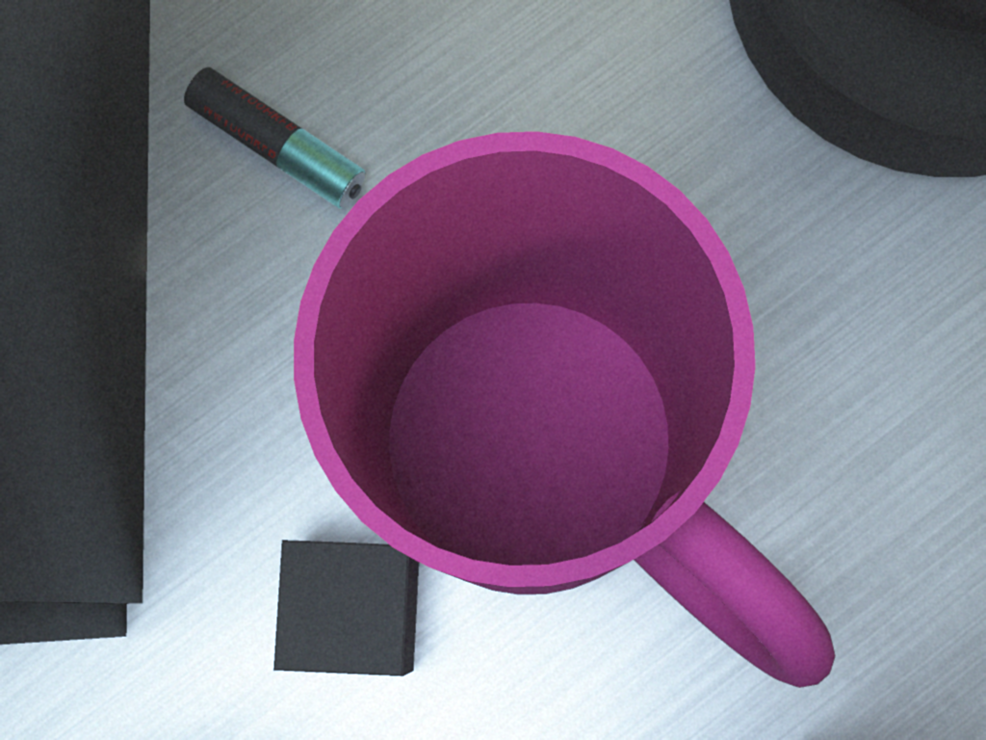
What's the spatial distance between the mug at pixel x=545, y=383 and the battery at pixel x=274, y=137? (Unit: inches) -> approx. 3.2 in
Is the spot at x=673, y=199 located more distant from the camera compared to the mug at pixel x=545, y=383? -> no
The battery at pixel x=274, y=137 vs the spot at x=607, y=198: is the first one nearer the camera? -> no
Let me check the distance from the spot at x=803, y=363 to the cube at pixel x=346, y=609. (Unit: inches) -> approx. 4.5 in
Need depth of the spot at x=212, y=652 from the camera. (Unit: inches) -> approx. 12.6 in
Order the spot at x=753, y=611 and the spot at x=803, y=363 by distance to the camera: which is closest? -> the spot at x=753, y=611
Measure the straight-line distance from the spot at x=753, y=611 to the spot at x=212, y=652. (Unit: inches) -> approx. 5.6 in
